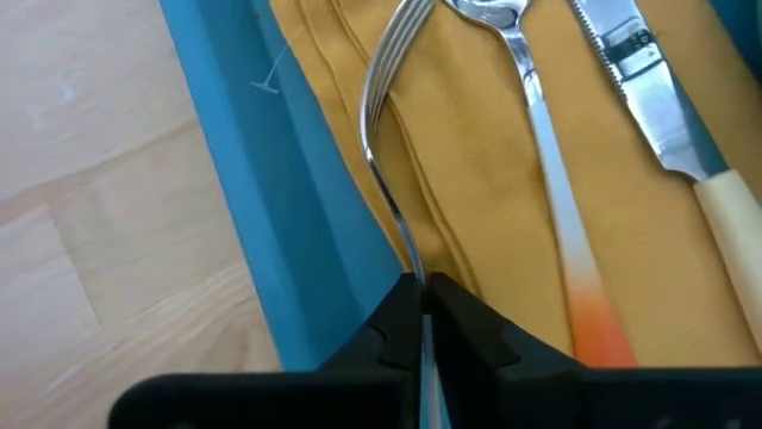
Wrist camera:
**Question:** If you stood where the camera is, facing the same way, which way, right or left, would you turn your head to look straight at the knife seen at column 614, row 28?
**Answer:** right

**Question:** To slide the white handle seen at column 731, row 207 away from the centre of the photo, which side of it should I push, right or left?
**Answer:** left

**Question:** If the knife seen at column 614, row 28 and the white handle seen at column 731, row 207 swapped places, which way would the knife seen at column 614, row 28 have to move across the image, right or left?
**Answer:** right

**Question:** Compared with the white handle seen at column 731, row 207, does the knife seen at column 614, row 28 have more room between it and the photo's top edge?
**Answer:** no

